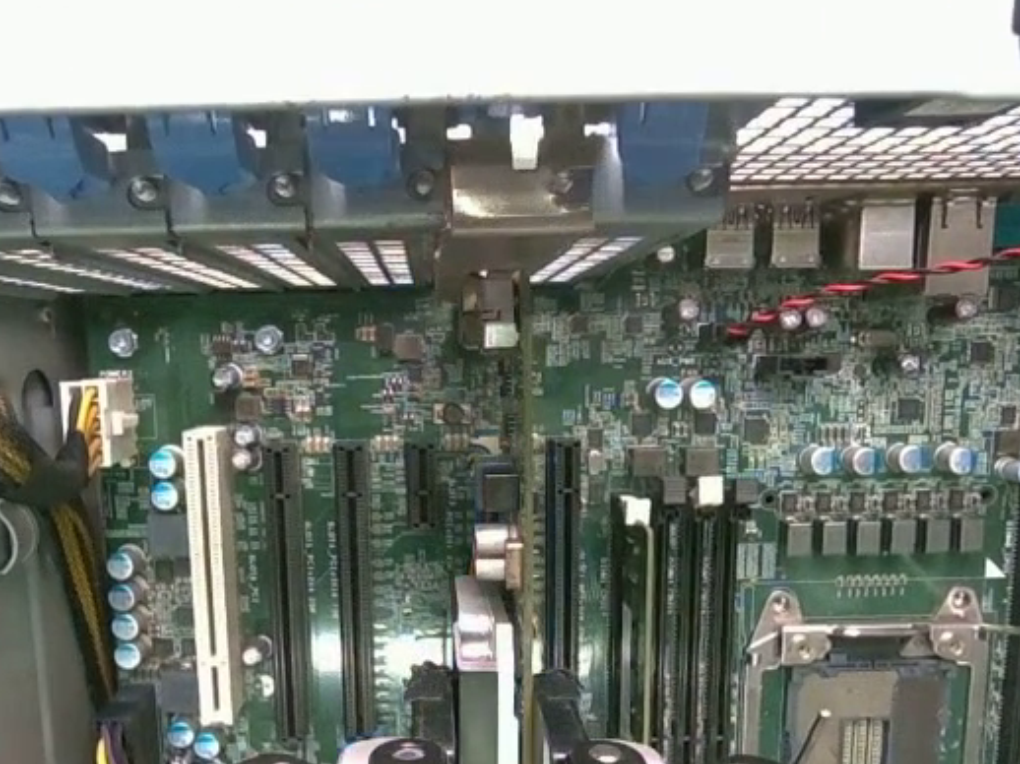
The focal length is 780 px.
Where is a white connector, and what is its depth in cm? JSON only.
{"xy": [211, 570], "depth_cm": 22.2}
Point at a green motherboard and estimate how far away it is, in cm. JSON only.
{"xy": [388, 400], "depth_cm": 22.7}
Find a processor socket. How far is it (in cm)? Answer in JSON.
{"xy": [851, 717], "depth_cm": 24.0}
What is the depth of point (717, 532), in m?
0.229
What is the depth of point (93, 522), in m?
0.229
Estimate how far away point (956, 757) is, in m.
0.244
